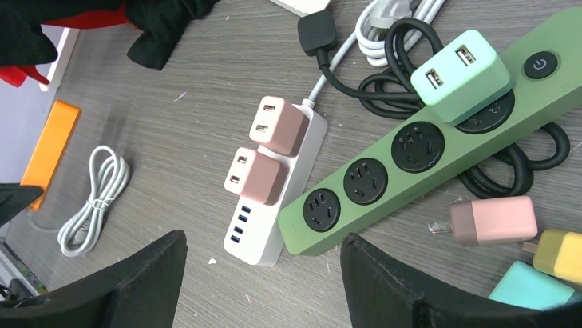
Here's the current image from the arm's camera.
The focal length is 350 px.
### If tape were laid horizontally from the left edge of the picture, which would it reach using less tape, the yellow plug or the white power strip near [254, 244]?
(1) the yellow plug
(2) the white power strip
2

### If the image is turned a quarter turn counterclockwise, does the white power strip near [254, 244] end up higher or lower than the green power strip near [557, 60]?
(1) lower
(2) higher
1

### With +z pointing forward from the camera, does the white power strip near [254, 244] have the lesser z coordinate compared with the yellow plug?
(1) yes
(2) no
2

### To bring the green power strip near [557, 60] to the middle of the view, should the viewport pan left or right?
(1) left
(2) right
2

### Cropping away the half of the image without the yellow plug, which half would be kept, right or left?
(1) right
(2) left
1

### Trimming the image upward from its lower edge, which of the yellow plug or the green power strip near [557, 60] is the first to be trimmed off?
(1) the yellow plug
(2) the green power strip
1

